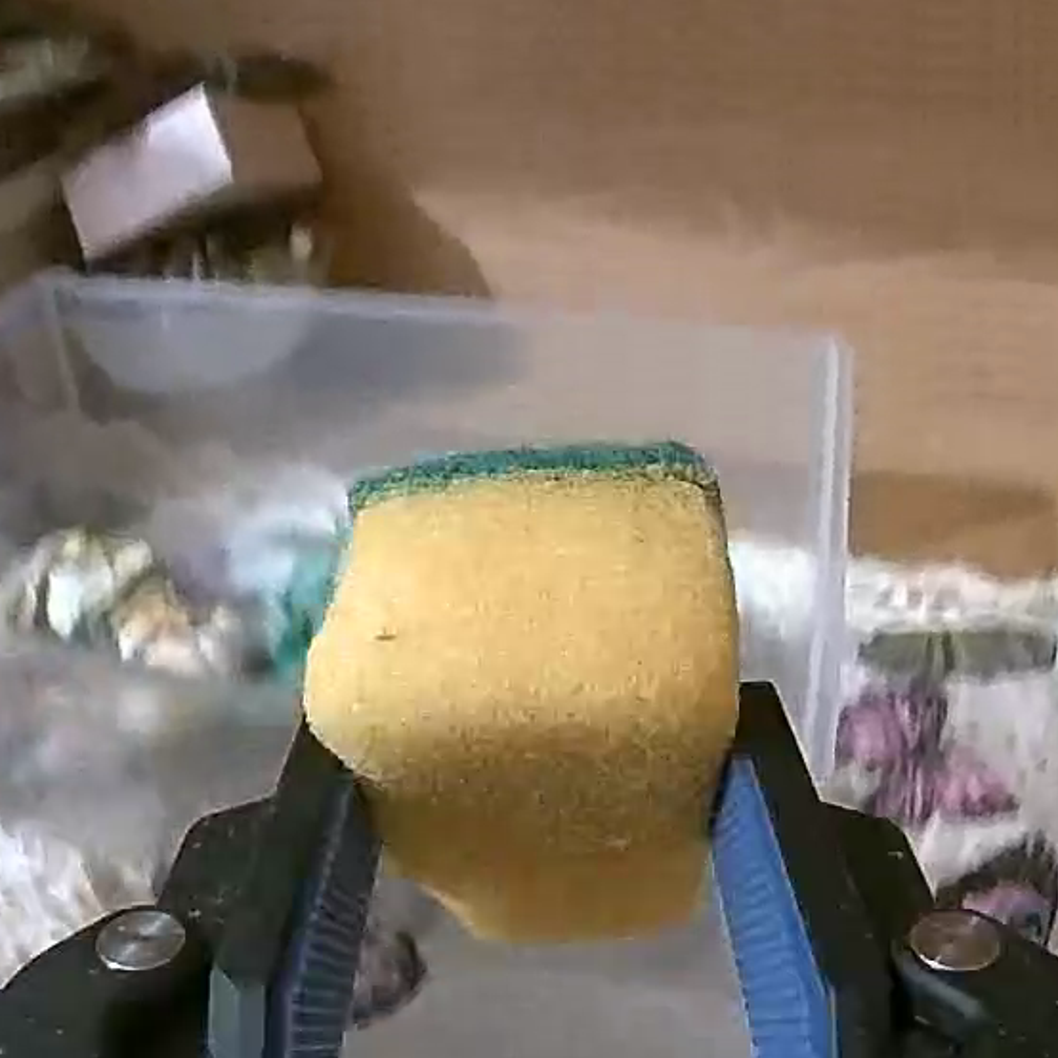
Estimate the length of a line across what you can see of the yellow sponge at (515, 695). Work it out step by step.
Actual size ≈ 4.2 cm
Edge pixels: (307, 703), (736, 688)
Size in the image = √((736 - 307)² + (703 - 688)²) = 429 px
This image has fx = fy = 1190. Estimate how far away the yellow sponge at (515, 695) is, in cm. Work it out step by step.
Distance from the camera = focal length · actual size / size in the image = 1190 · 4.2 / 429 = 11.7 cm
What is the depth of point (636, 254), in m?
0.437
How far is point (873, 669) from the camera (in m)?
0.301
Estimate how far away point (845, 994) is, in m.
0.071
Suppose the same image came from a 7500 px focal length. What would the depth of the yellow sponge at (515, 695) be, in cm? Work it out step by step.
Distance from the camera = focal length · actual size / size in the image = 7500 · 4.2 / 429 = 73.4 cm
